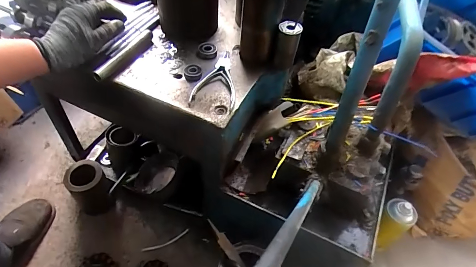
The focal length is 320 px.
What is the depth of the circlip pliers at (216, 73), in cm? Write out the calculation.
Edges: (229, 53), (229, 112)
Real size parallel to the image plane ≈ 9.9 cm
Size in the image = 112 - 53 = 59 px
Distance from the camera = focal length · real size / size in the image = 320 · 9.9 / 59 = 53.7 cm
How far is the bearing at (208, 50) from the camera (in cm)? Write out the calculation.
Edges: (197, 51), (217, 51)
Real size parallel to the image plane ≈ 3.7 cm
Size in the image = 217 - 197 = 20 px
Distance from the camera = focal length · real size / size in the image = 320 · 3.7 / 20 = 59.2 cm
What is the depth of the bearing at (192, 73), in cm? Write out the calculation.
Edges: (183, 73), (202, 73)
Real size parallel to the image plane ≈ 3.1 cm
Size in the image = 202 - 183 = 19 px
Distance from the camera = focal length · real size / size in the image = 320 · 3.1 / 19 = 52.2 cm
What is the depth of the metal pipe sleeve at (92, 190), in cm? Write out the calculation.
Edges: (74, 163), (106, 211)
Real size parallel to the image plane ≈ 15.0 cm
Size in the image = √((106 - 74)² + (211 - 163)²) = 58 px
Distance from the camera = focal length · real size / size in the image = 320 · 15.0 / 58 = 82.8 cm
